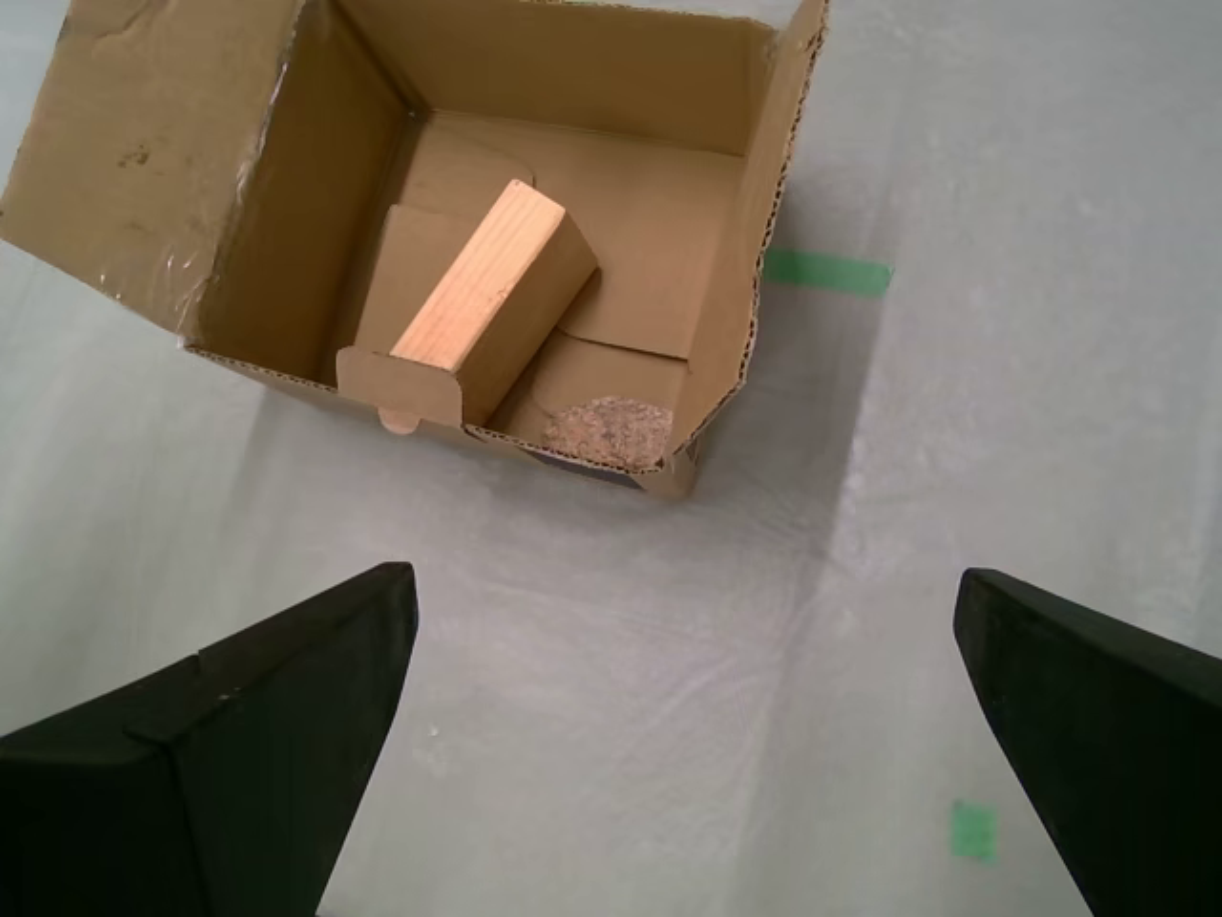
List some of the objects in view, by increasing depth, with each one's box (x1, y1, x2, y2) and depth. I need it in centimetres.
1. cardboard box: [0, 0, 825, 497], 34.4 cm
2. green tape: [951, 800, 997, 864], 34.5 cm
3. wooden block: [391, 180, 598, 424], 35.9 cm
4. green tape: [764, 248, 894, 298], 40.4 cm

